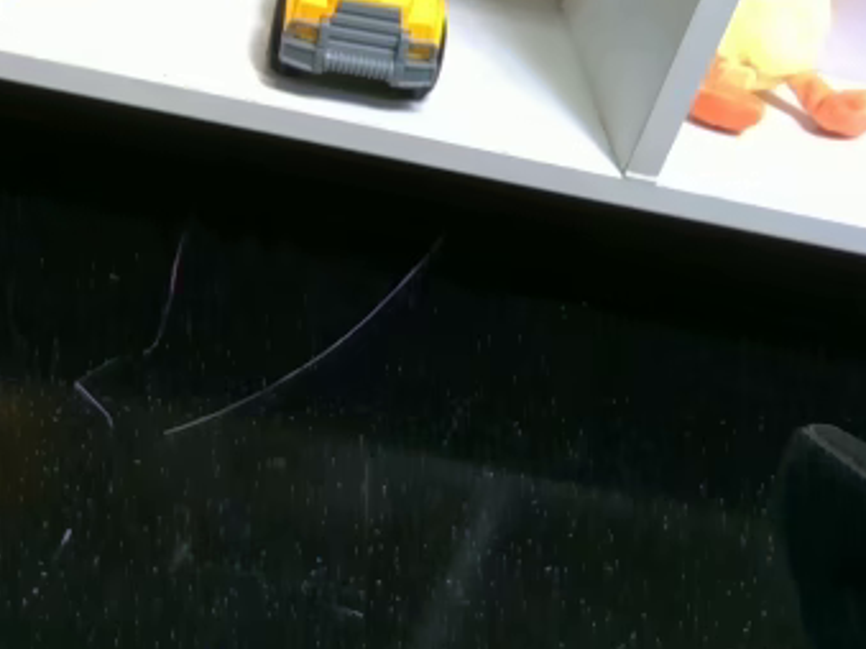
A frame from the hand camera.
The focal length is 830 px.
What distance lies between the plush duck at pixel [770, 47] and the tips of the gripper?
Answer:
0.338 m
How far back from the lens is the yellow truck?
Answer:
0.285 m
